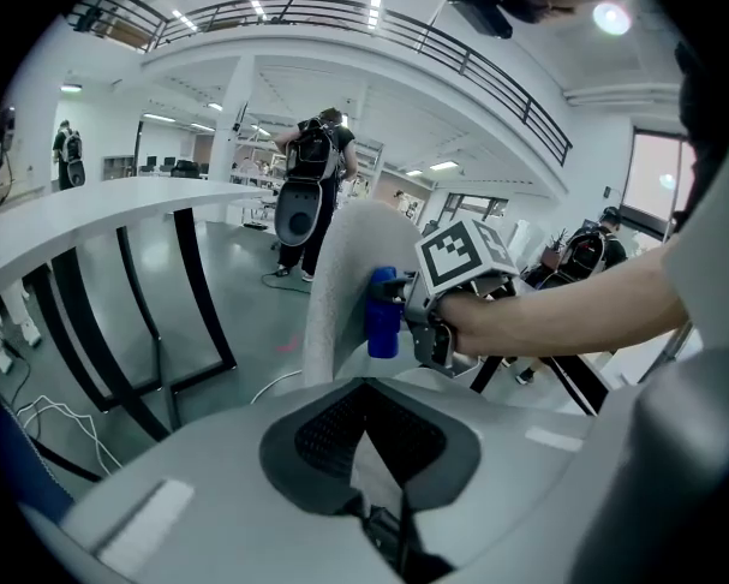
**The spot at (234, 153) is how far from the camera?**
Roughly 168 centimeters

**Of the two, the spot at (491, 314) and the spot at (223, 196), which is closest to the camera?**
The spot at (491, 314)

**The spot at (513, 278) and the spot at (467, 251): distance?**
Roughly 7 centimeters

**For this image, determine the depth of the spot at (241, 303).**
Roughly 105 centimeters

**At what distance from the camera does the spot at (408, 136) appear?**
Roughly 319 centimeters

